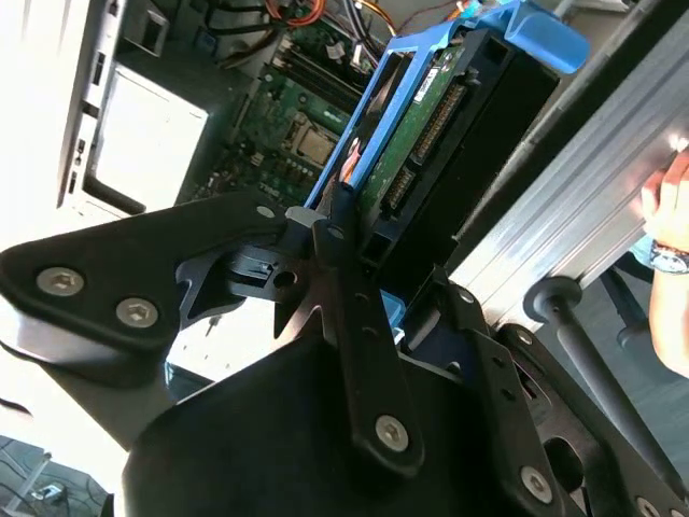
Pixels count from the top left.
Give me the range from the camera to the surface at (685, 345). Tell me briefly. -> About 65.0 centimeters from the camera.
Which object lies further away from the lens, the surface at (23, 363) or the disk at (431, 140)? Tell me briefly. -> That would be the disk at (431, 140).
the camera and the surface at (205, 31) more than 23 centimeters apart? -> Yes
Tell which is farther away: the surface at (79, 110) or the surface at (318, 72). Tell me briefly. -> The farther one is the surface at (318, 72).
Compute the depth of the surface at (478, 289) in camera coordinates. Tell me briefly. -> I'd say 62.0 centimeters.
